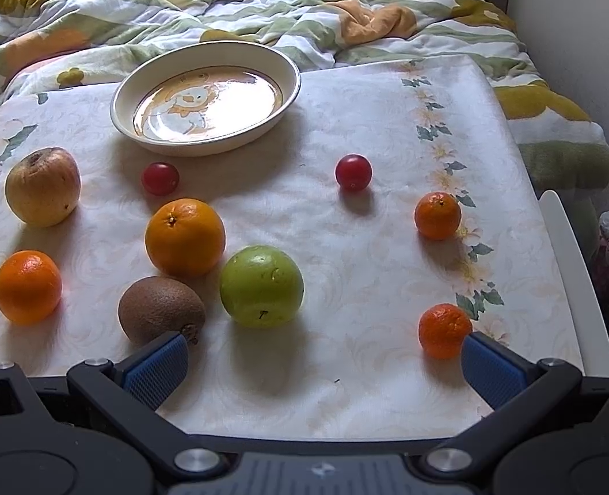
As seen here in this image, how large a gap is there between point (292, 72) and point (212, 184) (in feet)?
0.498

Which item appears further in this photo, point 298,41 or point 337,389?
point 298,41

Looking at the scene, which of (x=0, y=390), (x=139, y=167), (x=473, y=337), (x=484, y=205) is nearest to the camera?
(x=0, y=390)

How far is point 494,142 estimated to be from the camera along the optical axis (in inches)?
15.09

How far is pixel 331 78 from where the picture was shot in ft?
1.518

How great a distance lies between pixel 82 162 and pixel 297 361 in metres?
0.292

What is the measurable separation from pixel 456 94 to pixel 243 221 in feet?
0.945

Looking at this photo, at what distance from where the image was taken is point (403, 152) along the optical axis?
38.5 centimetres

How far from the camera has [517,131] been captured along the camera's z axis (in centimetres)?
57.4

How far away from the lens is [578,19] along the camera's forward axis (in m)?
0.794

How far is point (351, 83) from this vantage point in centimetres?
45.3

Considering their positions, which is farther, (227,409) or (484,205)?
(484,205)

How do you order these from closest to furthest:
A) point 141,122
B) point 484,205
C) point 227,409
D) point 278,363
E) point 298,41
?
point 227,409 < point 278,363 < point 484,205 < point 141,122 < point 298,41

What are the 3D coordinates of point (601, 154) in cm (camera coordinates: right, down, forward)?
(45.9, -14.1, 53.7)

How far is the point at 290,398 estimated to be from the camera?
25.2 centimetres

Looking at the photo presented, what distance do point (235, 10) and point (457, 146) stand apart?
87.5 centimetres

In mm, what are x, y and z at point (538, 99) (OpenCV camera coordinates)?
(373, -235, 584)

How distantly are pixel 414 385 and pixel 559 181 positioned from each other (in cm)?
47.1

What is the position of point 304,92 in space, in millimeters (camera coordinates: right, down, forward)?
(-1, -167, 444)

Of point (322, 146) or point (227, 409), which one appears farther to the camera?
point (322, 146)

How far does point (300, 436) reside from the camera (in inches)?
9.27

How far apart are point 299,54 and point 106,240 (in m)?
0.556

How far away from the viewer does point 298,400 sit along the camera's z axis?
0.251m
